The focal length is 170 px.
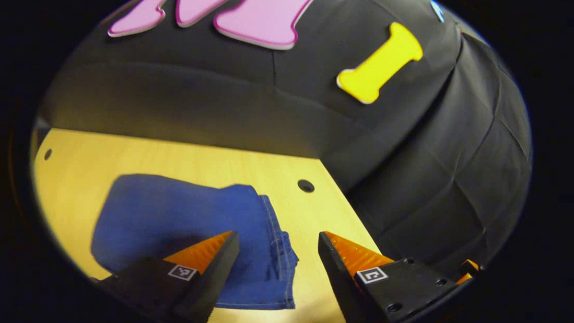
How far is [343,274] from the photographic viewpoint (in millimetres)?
74

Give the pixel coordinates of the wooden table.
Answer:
(314, 219)

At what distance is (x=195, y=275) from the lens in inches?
2.34

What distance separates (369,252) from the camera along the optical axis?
0.09 meters

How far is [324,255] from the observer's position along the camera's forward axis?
0.381 feet

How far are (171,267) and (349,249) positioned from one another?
12.2cm

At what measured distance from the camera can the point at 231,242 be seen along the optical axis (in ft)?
0.39

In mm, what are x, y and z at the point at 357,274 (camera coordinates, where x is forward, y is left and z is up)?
(67, -40, -72)

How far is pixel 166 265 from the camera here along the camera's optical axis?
0.194 feet

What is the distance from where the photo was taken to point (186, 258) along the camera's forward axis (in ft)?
0.26

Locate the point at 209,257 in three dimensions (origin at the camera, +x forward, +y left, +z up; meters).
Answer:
(0.087, 0.052, -0.074)

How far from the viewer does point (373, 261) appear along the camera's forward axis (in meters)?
0.08

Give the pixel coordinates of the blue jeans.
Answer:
(178,219)
